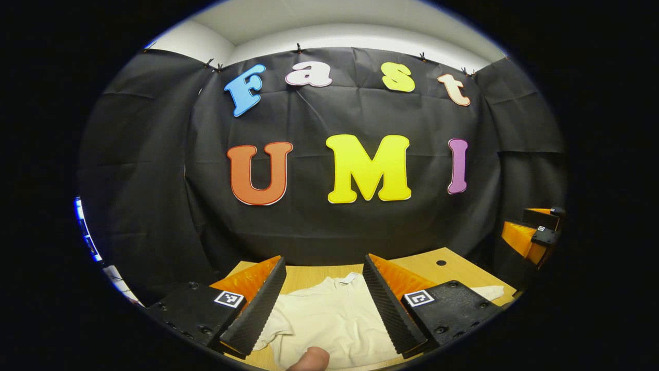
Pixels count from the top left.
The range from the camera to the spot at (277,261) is 12.7 cm.
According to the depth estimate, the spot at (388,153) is 60.7 cm from the camera.
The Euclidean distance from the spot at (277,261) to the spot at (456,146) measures 87.1 cm.
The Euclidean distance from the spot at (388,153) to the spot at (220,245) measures 93.9 cm.
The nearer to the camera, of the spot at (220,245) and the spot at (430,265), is the spot at (430,265).
